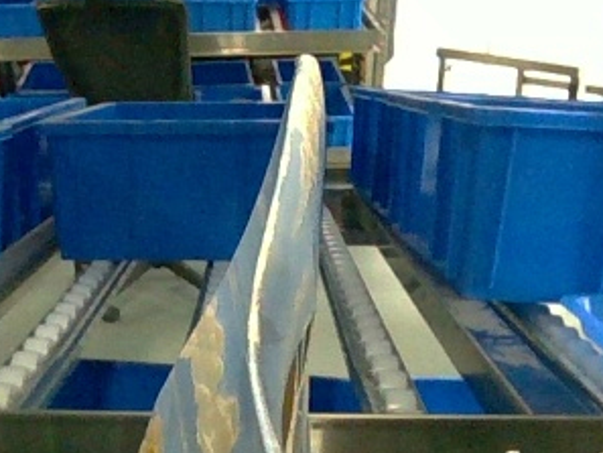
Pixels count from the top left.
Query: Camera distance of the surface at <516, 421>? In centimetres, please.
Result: ~53.7 cm
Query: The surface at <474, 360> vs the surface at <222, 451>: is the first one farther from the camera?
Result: yes
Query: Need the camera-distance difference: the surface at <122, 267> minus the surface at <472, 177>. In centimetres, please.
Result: ~32.8 cm
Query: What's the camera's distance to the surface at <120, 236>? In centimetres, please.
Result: ~99.9 cm
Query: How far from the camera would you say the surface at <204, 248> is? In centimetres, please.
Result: ~101.6 cm
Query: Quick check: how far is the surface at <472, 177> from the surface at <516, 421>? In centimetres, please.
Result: ~28.5 cm
